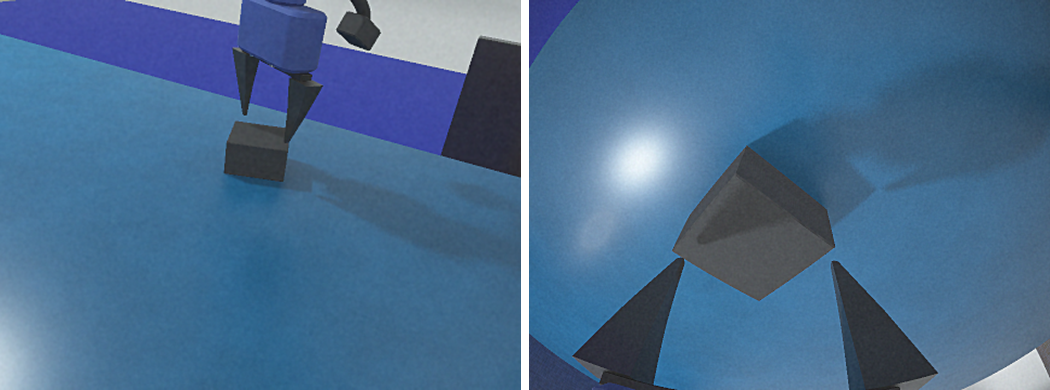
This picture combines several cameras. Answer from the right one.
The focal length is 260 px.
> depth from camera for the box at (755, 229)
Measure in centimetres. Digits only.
12.2
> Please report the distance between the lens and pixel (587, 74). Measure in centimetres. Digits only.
11.0
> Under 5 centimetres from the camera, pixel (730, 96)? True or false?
False
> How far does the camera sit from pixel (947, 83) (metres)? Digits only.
0.118
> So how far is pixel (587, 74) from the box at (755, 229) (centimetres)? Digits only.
13.8
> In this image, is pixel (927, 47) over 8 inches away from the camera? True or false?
False
